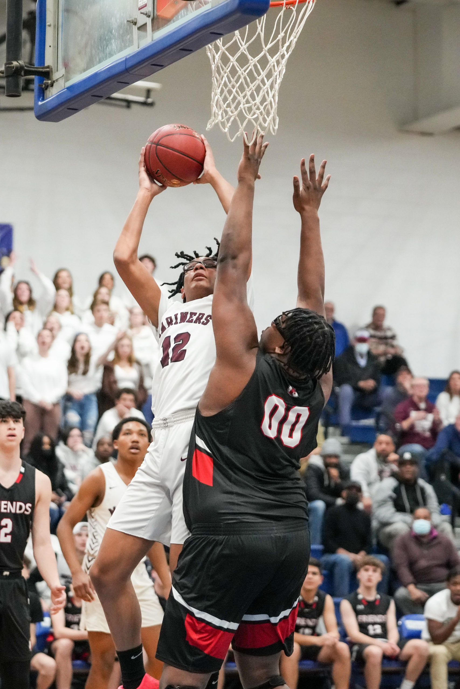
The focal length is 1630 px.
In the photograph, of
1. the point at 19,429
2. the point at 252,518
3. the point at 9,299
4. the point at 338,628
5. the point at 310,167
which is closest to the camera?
the point at 252,518

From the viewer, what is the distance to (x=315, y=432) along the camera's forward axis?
6.91 metres

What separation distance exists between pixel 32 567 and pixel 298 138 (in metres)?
14.6

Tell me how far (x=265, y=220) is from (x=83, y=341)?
26.3 feet

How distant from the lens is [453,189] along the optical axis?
29744 mm

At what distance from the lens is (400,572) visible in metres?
17.0

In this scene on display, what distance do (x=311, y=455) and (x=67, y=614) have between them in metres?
5.51

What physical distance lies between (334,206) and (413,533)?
11841 millimetres

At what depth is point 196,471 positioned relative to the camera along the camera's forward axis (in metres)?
6.56

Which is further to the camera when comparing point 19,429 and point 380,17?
point 380,17

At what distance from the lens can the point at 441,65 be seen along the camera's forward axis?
2858 cm

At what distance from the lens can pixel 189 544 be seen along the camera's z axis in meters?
6.47

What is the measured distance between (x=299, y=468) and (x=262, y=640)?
0.79 m

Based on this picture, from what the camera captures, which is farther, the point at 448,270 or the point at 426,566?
the point at 448,270

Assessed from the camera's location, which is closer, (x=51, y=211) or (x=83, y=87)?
(x=83, y=87)

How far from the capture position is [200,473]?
653 cm

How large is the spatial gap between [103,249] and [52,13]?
17.0m

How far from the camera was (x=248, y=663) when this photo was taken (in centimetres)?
677

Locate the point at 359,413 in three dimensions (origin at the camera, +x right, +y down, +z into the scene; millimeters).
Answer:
(1881, 1003, 23784)

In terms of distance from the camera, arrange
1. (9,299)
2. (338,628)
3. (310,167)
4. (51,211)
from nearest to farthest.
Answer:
(310,167), (338,628), (9,299), (51,211)

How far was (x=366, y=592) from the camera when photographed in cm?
1573

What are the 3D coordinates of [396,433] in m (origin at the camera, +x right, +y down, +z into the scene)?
(2.25, 1.21, 22.04)

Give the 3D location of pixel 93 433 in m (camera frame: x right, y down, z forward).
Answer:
(-1.62, 1.07, 19.48)
